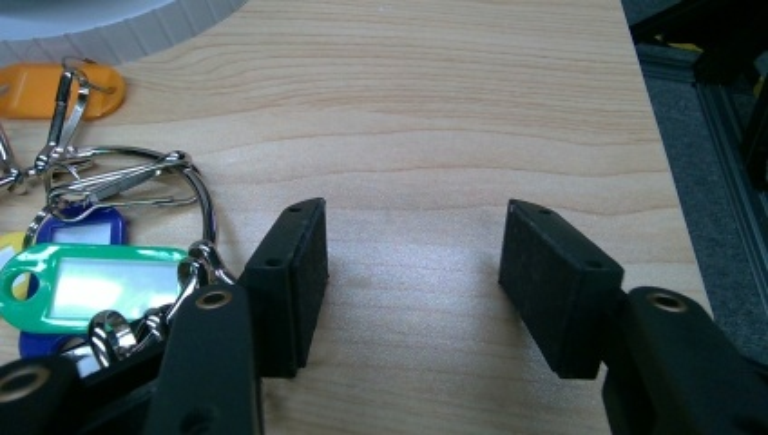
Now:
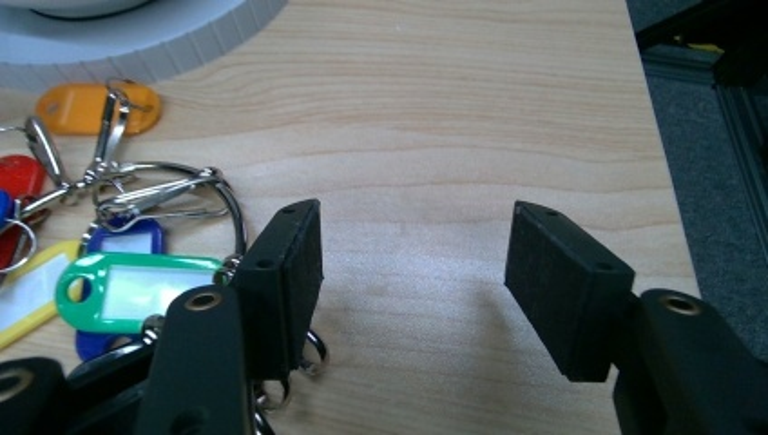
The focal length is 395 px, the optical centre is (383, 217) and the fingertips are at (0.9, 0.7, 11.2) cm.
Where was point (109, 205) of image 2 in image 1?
[61, 191]
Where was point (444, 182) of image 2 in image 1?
[431, 166]
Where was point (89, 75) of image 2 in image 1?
[45, 54]
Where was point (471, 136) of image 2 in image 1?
[460, 119]
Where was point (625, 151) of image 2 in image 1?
[620, 133]
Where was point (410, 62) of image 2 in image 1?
[394, 43]
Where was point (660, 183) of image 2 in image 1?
[657, 167]
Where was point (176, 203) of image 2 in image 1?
[140, 191]
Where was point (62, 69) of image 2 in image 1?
[14, 48]
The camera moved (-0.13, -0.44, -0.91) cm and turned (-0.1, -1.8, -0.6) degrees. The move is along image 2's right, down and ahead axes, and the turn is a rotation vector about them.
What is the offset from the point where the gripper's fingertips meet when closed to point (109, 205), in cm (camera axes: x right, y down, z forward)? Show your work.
Match in image 1: (61, 191)
Lens distortion: small
Without the rotation = (61, 191) rotated by (0.1, 1.8, 0.6) degrees = (81, 188)
Parallax in x = 81 - 109 = -28 px
Pixels from centre = 81 - 383 = -302 px
Depth = (focal length · move right - pixels from centre · move ahead) / parallax = (395 · (-0.13) - (-302) · (-0.91)) / (-28) = (-51.35 - 274.82) / (-28) = -326.17 / (-28) = 11.6 cm
Right of the camera = (x - centre x) · depth / focal length = (109 - 383) · 11.6 / 395 = -8.0 cm
Down from the camera = (y - centre y) · depth / focal length = (205 - 217) · 11.6 / 395 = -0.4 cm
Offset = (right, down, depth) - fingertips = (-8.0, -0.4, 11.6) - (0.9, 0.7, 11.2) = (-8.9, -1.1, 0.4) cm
Would the fingertips close on that exact spot? no
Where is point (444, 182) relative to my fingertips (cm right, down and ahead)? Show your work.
Match in image 1: (431, 166)
Lens distortion: small
Without the rotation = (431, 166) rotated by (0.1, 1.8, 0.6) degrees = (444, 166)
Parallax in y = 166 - 182 = -16 px
Pixels from centre = 166 - 217 = -51 px
Depth = (focal length · move down - pixels from centre · move ahead) / parallax = (395 · (-0.44) - (-51) · (-0.91)) / (-16) = (-173.8 - 46.41) / (-16) = -220.21 / (-16) = 13.8 cm
Right of the camera = (x - centre x) · depth / focal length = (444 - 383) · 13.8 / 395 = 2.1 cm
Down from the camera = (y - centre y) · depth / focal length = (182 - 217) · 13.8 / 395 = -1.2 cm
Offset = (right, down, depth) - fingertips = (2.1, -1.2, 13.8) - (0.9, 0.7, 11.2) = (1.2, -1.9, 2.6) cm
Would the fingertips close on that exact spot? no
